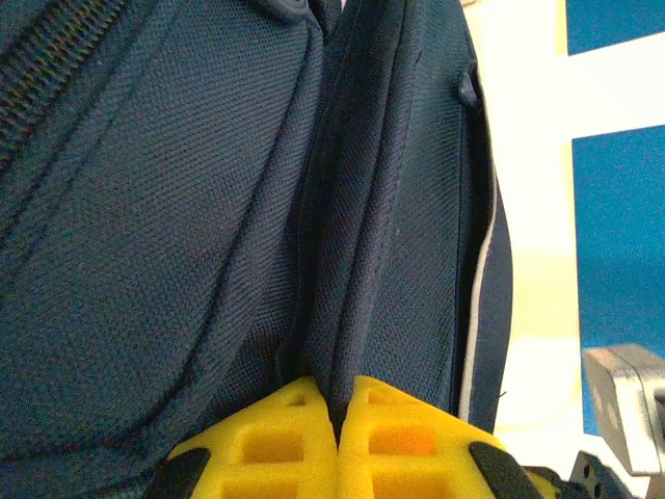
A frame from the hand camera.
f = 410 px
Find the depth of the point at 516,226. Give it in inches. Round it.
About 24 inches
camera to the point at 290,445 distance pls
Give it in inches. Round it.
About 3 inches
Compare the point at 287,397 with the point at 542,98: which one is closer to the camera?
The point at 287,397
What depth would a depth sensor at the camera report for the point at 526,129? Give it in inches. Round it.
About 23 inches
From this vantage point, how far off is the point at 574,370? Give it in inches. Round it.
About 23 inches
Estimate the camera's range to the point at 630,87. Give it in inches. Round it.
About 21 inches
